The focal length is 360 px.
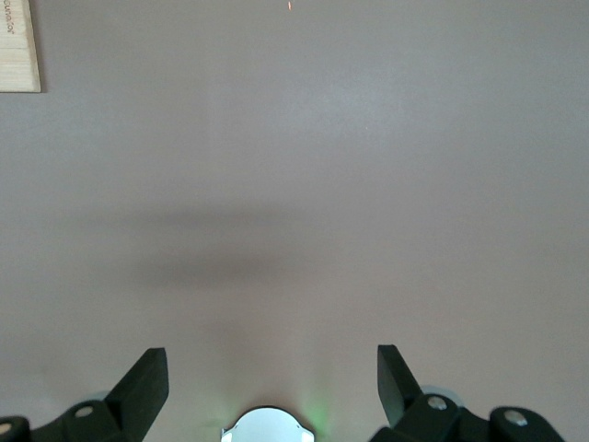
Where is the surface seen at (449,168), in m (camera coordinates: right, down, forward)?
(0.265, -0.093, 0.616)

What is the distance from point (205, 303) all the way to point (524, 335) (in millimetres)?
613

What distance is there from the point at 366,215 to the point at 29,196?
0.602 m

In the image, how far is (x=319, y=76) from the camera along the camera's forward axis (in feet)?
1.923

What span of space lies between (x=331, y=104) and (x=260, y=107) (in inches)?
4.68

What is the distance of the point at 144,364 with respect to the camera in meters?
0.132

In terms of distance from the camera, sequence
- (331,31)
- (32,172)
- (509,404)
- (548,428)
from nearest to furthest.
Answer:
(548,428), (331,31), (32,172), (509,404)

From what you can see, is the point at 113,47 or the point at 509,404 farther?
the point at 509,404

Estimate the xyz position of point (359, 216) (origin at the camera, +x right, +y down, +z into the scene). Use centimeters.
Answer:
(11.1, -1.0, 63.4)

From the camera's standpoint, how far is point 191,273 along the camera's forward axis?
0.658 m

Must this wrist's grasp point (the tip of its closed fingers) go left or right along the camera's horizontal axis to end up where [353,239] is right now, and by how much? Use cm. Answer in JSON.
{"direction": "right", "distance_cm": 11.4}

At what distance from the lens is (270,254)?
65.0cm

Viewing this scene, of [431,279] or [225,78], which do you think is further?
[431,279]

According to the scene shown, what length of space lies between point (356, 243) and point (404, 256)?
92 millimetres

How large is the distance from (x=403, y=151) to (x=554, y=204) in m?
0.291

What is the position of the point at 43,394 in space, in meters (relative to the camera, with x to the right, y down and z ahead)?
(-0.510, 0.347, 0.711)

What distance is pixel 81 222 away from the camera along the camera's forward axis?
2.096 ft

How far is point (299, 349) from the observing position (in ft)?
2.259

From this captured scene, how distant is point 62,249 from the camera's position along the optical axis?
0.650 meters

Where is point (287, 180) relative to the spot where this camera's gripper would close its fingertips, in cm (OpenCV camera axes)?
(-0.5, -13.4, 45.8)

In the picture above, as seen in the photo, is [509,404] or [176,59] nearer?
[176,59]

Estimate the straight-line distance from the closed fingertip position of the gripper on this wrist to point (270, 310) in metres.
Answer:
0.521

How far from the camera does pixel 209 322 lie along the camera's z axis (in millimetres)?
678

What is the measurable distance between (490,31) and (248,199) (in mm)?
483

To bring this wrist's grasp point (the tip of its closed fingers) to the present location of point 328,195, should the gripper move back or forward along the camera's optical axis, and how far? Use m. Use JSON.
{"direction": "forward", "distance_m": 0.463}

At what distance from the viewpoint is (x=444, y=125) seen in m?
0.601

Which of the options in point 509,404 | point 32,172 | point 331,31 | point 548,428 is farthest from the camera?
point 509,404
